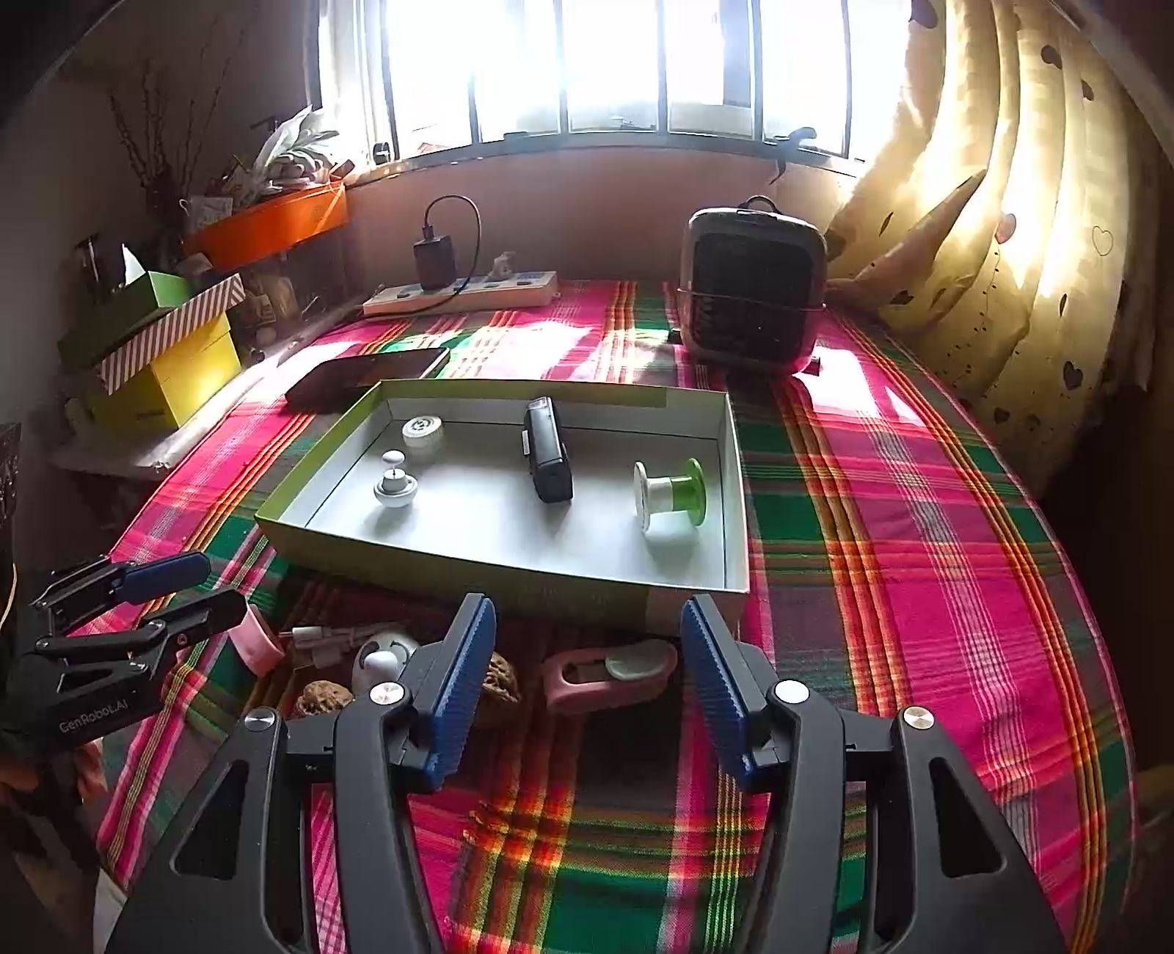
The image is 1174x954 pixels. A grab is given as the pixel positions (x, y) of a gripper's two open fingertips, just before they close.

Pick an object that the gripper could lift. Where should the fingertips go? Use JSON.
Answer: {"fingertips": [[508, 467], [581, 456]]}

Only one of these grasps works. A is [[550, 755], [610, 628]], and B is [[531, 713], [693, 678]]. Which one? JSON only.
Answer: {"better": "B", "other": "blocked"}

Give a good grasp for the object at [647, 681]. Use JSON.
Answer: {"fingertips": [[503, 686], [712, 679]]}

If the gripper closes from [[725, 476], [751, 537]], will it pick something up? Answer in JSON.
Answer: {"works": false, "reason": "misses"}

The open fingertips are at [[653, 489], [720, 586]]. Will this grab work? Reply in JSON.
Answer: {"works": false, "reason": "blocked"}

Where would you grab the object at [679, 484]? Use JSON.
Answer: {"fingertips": [[628, 562], [676, 470]]}

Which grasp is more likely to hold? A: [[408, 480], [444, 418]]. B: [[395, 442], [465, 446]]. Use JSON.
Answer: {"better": "B", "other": "blocked"}

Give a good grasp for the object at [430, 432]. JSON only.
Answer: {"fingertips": [[394, 458], [461, 436]]}

